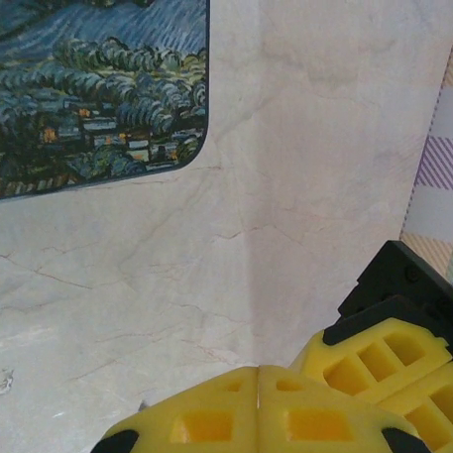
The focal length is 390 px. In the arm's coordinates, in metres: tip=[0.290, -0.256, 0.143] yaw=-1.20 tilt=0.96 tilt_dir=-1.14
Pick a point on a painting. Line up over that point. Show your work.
Painting: pixel (69, 93)
Where the gripper would land: (7, 259)
Gap right in the image ≈ -0.006 m (measured in the arm's xy plane; from this camera angle, the point appears right of the landing spot)
Gap up in the image ≈ 0.065 m
Image right, in the arm's axes = (cos(yaw), sin(yaw)) = (cos(-1.20), sin(-1.20)) = (0.362, -0.932)
Image up, in the arm's axes = (-sin(yaw), cos(yaw)) = (0.932, 0.362)
Move = gap right × image right + gap up × image up = -0.006 × (0.362, -0.932) + 0.065 × (0.932, 0.362) = (0.058, 0.029) m
New position = tip + move = (0.290, -0.256) + (0.058, 0.029) = (0.348, -0.227) m
Length of the move = √(0.058² + 0.029²) = 0.065 m
Lined up to begin with (within 0.02 m)? 0.065 ≥ 0.02, so no
